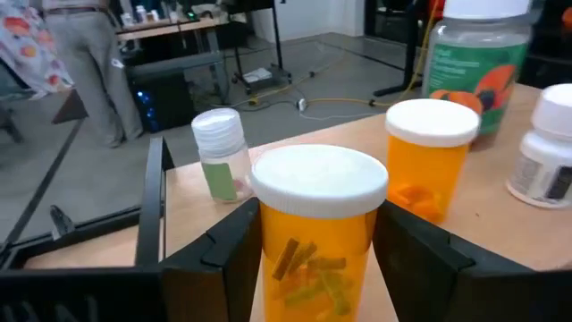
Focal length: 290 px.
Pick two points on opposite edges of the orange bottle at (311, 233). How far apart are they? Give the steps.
Actual size ≈ 3.5 cm
Opposite edges: (263, 233), (373, 233)
Apparent size = 373 - 263 = 110 px
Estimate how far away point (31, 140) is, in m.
2.304
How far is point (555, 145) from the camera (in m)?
0.166
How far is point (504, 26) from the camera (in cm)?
20.1
